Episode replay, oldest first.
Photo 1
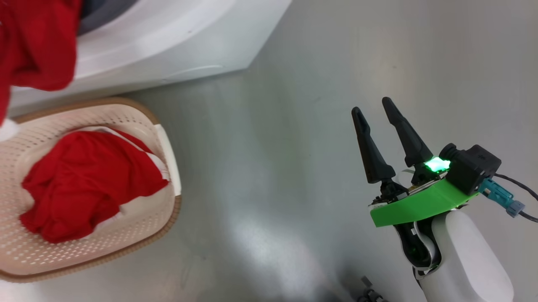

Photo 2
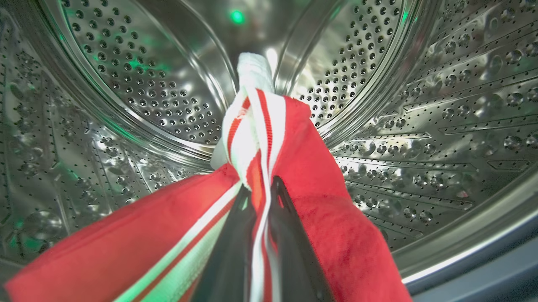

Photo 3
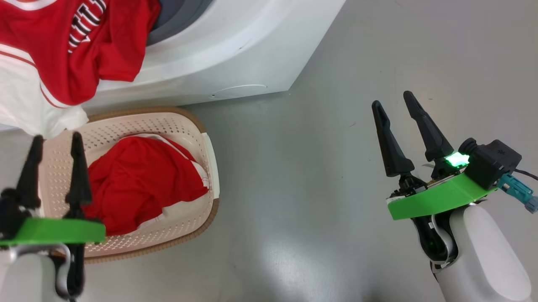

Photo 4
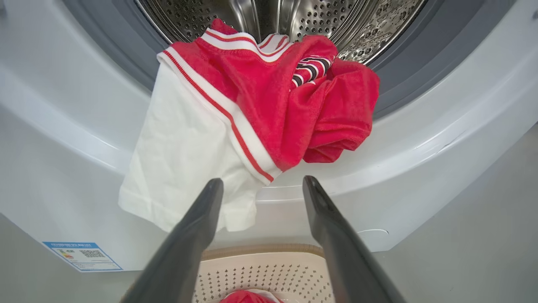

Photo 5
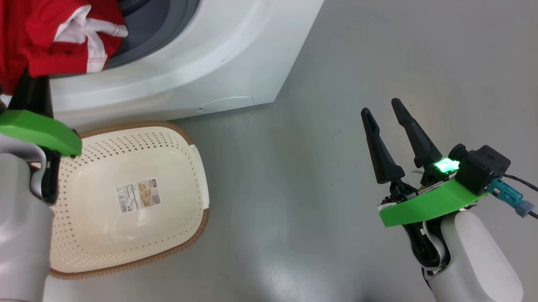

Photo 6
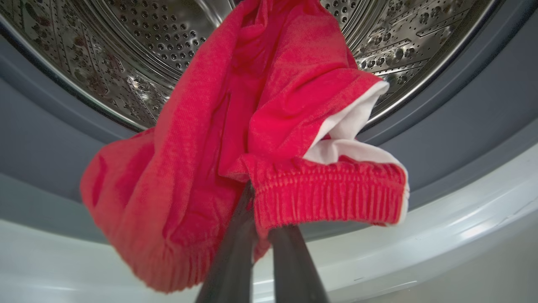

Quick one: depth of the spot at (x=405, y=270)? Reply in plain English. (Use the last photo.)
The depth is 16.5 centimetres.

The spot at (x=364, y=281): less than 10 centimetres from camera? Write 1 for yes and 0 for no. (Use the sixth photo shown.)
0

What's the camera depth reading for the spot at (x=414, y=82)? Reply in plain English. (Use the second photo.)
It's 26.6 centimetres away.

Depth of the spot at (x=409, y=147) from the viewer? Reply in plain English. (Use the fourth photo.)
Close to 22.3 centimetres.

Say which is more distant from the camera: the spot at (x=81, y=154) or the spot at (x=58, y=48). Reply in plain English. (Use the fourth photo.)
I think the spot at (x=81, y=154).

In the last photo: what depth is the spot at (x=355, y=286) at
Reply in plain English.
About 16.6 centimetres from the camera.

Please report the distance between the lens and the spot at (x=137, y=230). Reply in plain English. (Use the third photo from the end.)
Depth: 25.2 centimetres.

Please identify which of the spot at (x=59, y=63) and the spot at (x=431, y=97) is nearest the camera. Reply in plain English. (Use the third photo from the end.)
Closer: the spot at (x=59, y=63)

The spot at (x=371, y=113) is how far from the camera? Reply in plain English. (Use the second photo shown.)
Roughly 30.3 centimetres from the viewpoint.

